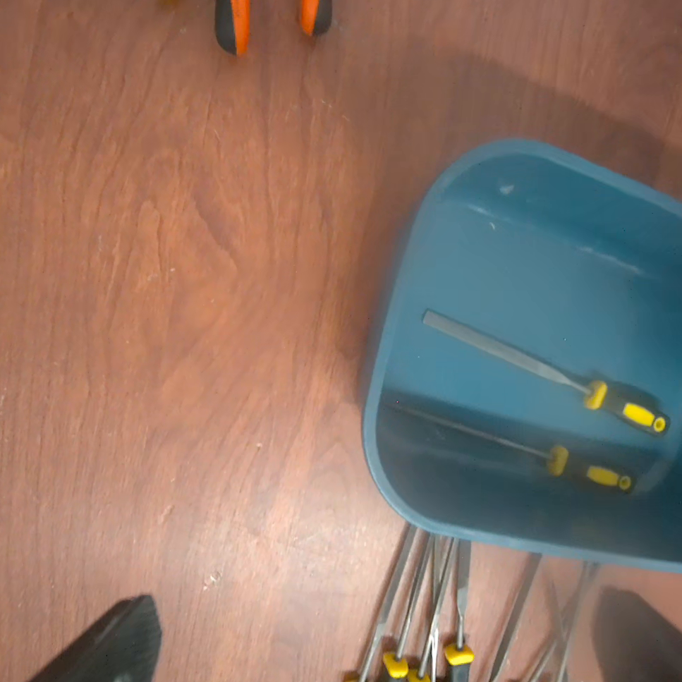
How much farther forward along the gripper's axis is the shallow teal-blue plastic storage box located at (548,251) than the fingertips?
A: 97 mm B: 210 mm
Answer:
B
Sideways and up-down adjustment to point the claw at the shallow teal-blue plastic storage box located at (548,251)?
A: left 99 mm and up 3 mm B: right 99 mm and up 3 mm
Answer:
B
